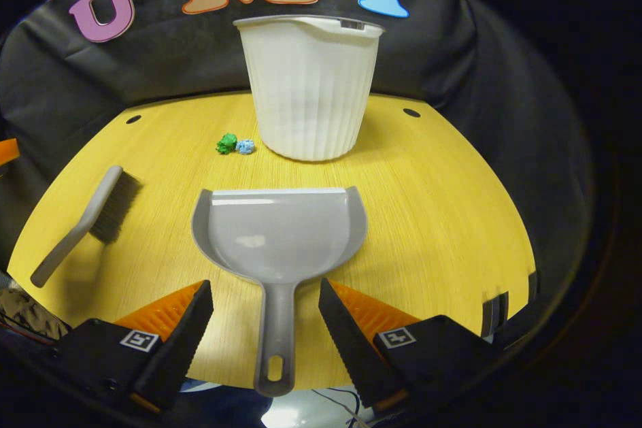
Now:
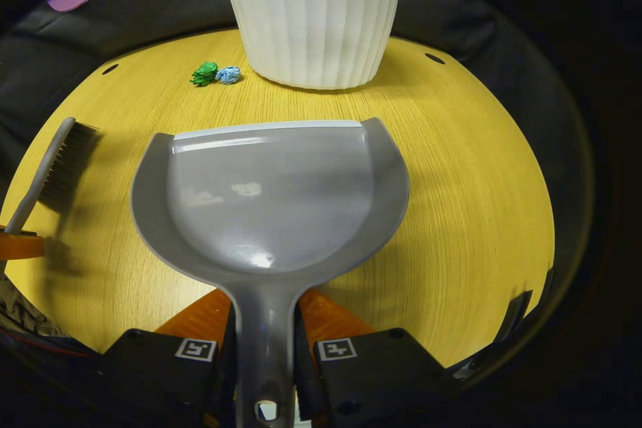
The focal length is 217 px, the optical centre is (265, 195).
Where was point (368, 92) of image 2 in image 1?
[348, 159]
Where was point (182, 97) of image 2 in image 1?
[210, 162]
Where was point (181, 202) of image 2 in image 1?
[219, 241]
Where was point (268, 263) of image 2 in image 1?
[280, 277]
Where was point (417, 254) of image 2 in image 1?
[380, 271]
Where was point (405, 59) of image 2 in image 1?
[383, 119]
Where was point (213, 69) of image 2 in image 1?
[234, 140]
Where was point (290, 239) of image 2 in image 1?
[293, 264]
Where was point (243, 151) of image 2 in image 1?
[260, 208]
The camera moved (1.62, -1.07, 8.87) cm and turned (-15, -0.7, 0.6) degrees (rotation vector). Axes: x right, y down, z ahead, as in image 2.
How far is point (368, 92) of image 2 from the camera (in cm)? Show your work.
Match in image 1: (348, 159)
Lens distortion: too large to triangulate
Depth ~ 20.9 cm
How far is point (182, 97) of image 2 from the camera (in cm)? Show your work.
Match in image 1: (210, 162)
Lens distortion: too large to triangulate
Depth ~ 23.5 cm
